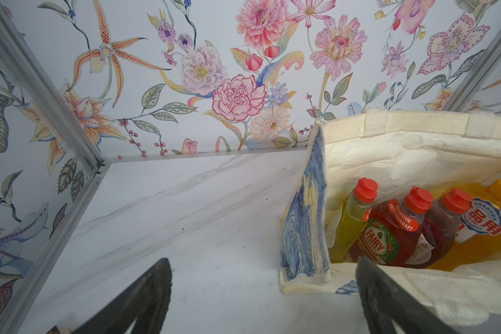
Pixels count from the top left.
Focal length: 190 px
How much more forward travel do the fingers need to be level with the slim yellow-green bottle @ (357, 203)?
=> 15.9 cm
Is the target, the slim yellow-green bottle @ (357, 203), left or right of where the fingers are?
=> right
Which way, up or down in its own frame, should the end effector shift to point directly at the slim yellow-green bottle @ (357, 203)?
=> down
